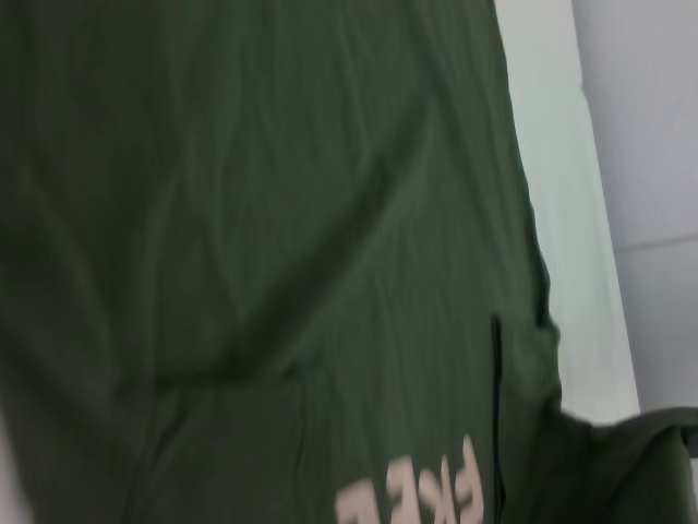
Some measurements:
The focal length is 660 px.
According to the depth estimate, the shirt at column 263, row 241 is 269 mm from the camera.
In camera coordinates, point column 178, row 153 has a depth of 239 mm.
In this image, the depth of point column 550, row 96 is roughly 683 mm.
